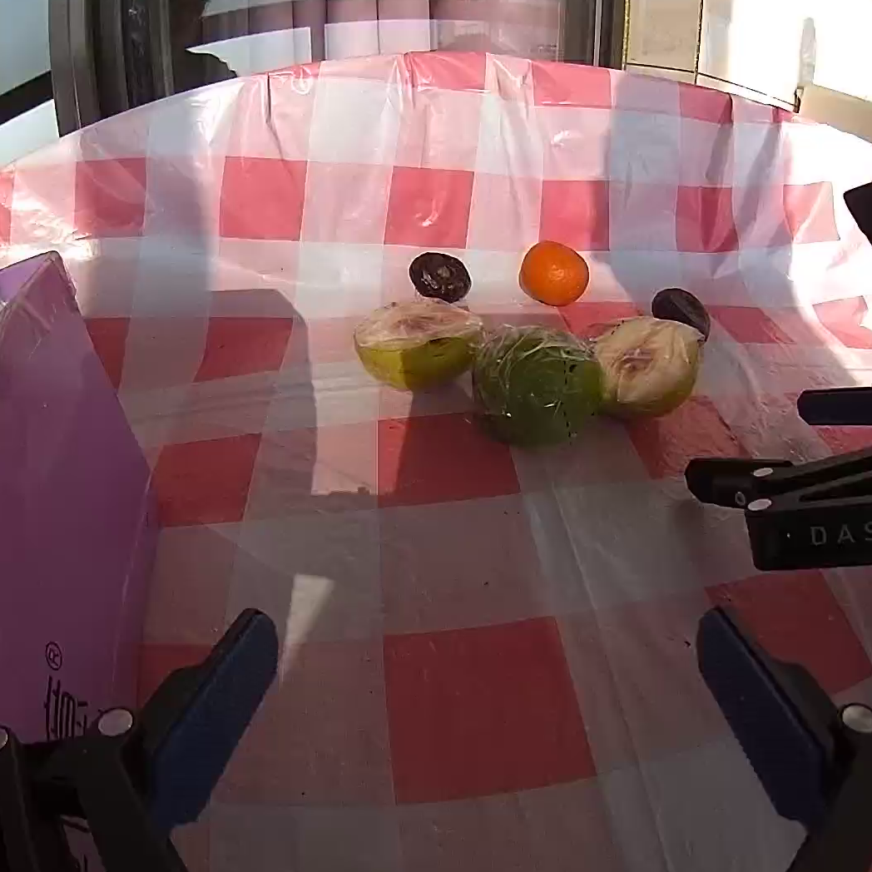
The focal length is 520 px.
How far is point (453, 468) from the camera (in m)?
0.213
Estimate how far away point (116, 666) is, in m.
0.117
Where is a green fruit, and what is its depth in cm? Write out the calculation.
Pixel: (534, 379)
Edges: (473, 386), (601, 386)
Apparent size = 601 - 473 = 128 px
True size: about 5.3 cm
Depth = focal length * true size / apparent size = 520 * 5.3 / 128 = 21.5 cm
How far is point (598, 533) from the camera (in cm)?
18.8
